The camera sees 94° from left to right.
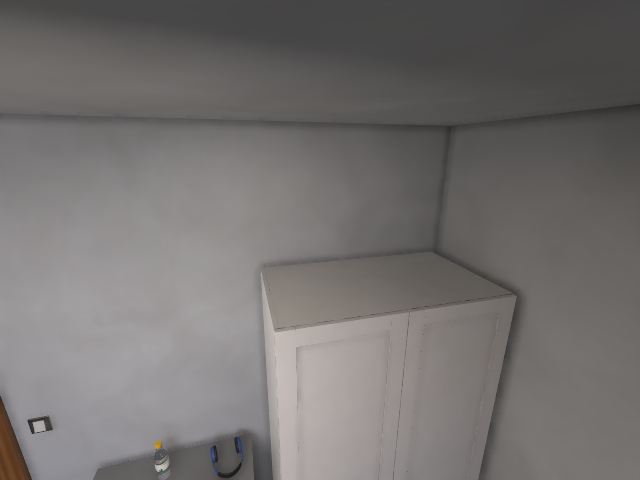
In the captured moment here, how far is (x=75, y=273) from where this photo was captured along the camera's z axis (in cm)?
130.8

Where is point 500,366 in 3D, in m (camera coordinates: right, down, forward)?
(0.804, 0.563, 1.326)

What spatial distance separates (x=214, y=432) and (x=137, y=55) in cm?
193.1

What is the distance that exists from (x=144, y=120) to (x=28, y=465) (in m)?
1.801

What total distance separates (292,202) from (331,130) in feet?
1.288

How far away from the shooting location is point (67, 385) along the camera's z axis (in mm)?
1433

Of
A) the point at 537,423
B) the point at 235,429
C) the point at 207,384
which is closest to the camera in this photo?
the point at 537,423

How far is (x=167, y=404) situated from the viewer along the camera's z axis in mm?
1601

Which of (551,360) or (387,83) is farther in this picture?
(551,360)

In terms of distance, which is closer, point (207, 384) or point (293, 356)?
point (293, 356)

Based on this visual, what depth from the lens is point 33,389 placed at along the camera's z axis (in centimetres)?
139.7

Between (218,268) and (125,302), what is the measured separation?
44.5 centimetres

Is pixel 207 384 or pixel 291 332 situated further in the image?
pixel 207 384

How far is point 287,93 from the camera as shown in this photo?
0.706 metres

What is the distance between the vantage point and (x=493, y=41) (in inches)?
14.56

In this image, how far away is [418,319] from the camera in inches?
44.28

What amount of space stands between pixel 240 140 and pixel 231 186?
210 millimetres

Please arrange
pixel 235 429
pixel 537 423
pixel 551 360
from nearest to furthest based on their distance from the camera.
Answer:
pixel 551 360
pixel 537 423
pixel 235 429

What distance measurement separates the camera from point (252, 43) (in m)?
0.379

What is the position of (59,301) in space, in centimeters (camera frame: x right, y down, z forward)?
(-115.7, 27.3, 132.2)

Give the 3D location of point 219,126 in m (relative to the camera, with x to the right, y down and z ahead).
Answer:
(-0.438, -0.494, 1.297)

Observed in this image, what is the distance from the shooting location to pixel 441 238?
5.683 feet

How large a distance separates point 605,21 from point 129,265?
1.605 m
